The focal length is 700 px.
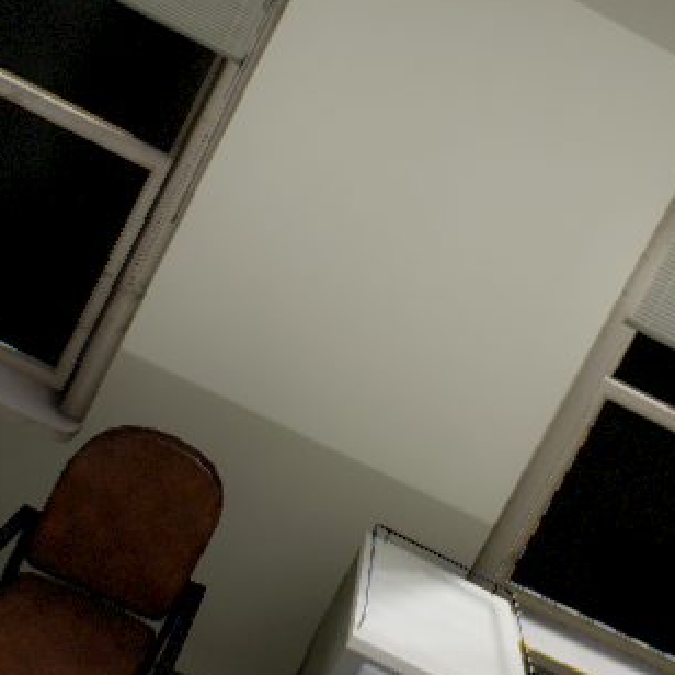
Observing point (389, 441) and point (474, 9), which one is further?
point (389, 441)

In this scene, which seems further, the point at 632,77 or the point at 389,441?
the point at 389,441

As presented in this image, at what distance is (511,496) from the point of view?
2.35 metres

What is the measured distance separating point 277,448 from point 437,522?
1.90ft

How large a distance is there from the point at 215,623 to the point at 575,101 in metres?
2.05

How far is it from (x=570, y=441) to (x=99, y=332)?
1.58 m

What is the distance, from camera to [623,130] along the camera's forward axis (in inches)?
80.1

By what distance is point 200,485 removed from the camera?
2.12m

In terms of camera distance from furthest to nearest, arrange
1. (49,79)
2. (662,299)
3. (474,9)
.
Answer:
(49,79) > (662,299) > (474,9)

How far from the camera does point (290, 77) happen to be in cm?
206

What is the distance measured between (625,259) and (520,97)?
2.02 ft

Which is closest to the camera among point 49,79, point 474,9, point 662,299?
point 474,9

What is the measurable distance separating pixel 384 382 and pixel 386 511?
43cm

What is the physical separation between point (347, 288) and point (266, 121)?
22.6 inches

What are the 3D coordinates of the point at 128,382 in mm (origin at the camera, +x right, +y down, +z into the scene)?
(-646, 118, 2337)

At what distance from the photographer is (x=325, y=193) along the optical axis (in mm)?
2144

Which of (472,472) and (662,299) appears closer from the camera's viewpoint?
(662,299)

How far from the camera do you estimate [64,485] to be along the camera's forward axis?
2067 millimetres

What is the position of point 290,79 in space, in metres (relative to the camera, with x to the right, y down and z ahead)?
(-0.14, -0.79, 2.06)

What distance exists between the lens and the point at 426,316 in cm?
223

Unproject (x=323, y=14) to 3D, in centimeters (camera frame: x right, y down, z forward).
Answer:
(-4, -98, 201)

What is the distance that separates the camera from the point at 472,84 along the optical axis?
2031 millimetres

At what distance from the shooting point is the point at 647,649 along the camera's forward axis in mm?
2596
